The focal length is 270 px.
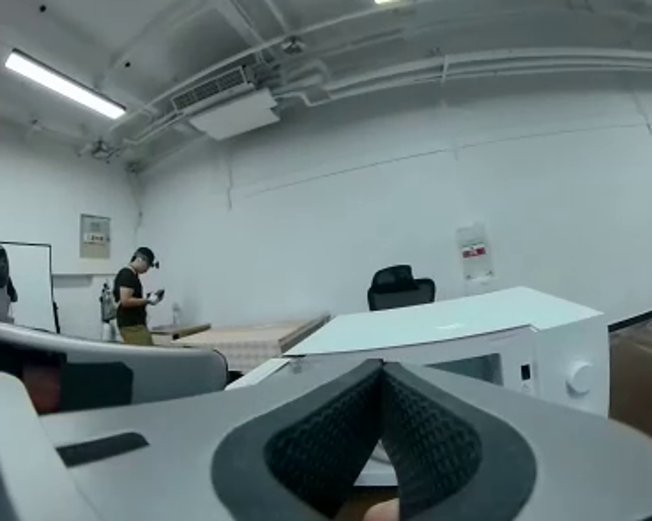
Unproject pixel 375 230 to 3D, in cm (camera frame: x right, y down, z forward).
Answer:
(46.4, -28.5, 248.9)

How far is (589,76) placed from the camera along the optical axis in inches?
62.31

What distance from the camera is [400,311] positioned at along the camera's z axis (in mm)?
548

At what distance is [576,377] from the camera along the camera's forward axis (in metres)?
0.212

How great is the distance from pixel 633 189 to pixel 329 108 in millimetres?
3367

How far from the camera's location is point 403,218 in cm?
238.6

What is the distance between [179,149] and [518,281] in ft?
14.294

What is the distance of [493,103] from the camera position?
2030 millimetres

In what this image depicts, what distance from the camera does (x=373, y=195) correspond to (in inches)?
98.32

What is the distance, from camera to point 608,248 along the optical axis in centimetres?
161.9

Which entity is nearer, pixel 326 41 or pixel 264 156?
pixel 326 41

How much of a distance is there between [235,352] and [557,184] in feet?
9.984

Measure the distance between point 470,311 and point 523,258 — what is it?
2.157 metres

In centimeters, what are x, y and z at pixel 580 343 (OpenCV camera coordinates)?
(29.0, 10.9, 22.0)

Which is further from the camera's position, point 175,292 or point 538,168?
point 175,292

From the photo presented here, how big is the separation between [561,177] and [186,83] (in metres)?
3.575

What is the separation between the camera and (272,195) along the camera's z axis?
2.919 m

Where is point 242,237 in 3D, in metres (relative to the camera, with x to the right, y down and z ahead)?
(-0.943, -0.250, 3.057)

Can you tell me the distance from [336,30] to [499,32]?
5.474 ft

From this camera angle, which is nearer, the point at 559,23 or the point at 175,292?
the point at 559,23

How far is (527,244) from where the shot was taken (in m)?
1.943
